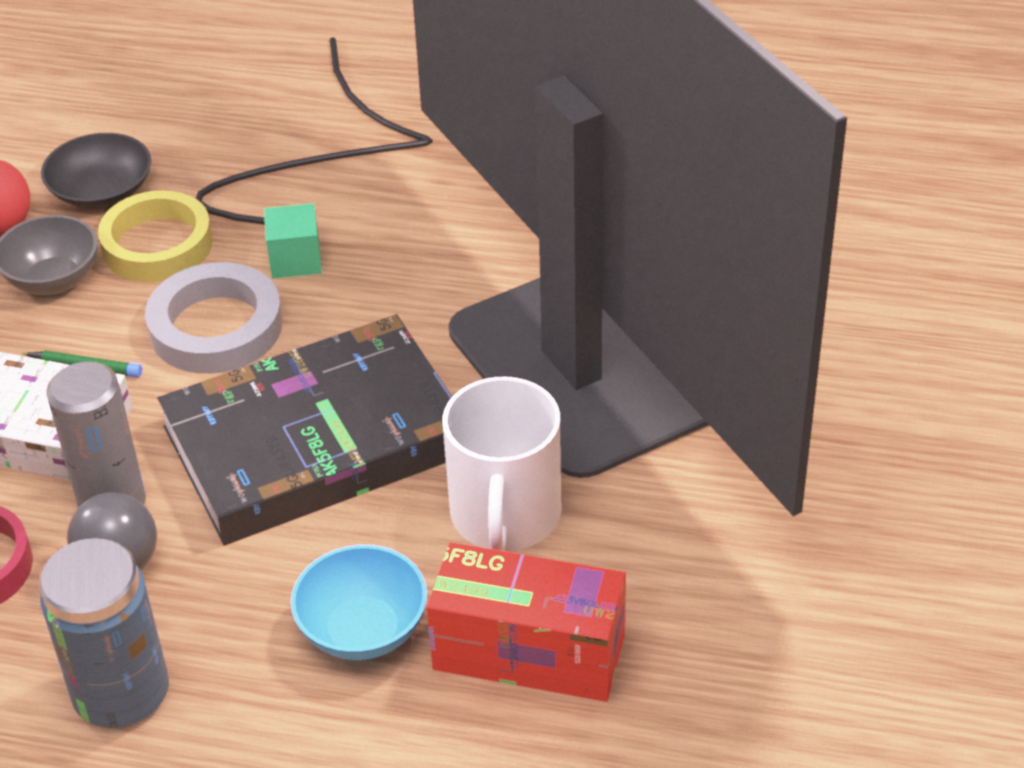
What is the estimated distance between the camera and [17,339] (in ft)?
5.428

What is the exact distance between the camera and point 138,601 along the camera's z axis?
1.299 m

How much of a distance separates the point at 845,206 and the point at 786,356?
493mm

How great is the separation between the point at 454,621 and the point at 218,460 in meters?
0.266

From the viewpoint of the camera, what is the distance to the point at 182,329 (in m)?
1.657

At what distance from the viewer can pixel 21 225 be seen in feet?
5.608

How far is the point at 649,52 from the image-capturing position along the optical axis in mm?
1300

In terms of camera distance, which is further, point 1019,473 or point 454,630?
point 1019,473

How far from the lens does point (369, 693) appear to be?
1.379 m

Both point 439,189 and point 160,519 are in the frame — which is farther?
point 439,189

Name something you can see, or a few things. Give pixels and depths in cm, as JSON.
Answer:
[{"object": "bowl", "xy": [47, 254], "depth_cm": 172.3}]

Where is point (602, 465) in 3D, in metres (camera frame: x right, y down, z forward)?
(0.071, 0.064, 1.518)

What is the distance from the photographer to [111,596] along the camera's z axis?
127.8cm

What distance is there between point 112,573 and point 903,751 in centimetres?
55.3

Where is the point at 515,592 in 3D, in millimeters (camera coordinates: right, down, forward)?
(2, 145, 1347)

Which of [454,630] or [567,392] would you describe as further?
[567,392]

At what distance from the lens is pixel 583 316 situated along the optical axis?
4.998ft

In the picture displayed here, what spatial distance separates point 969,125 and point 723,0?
308 millimetres
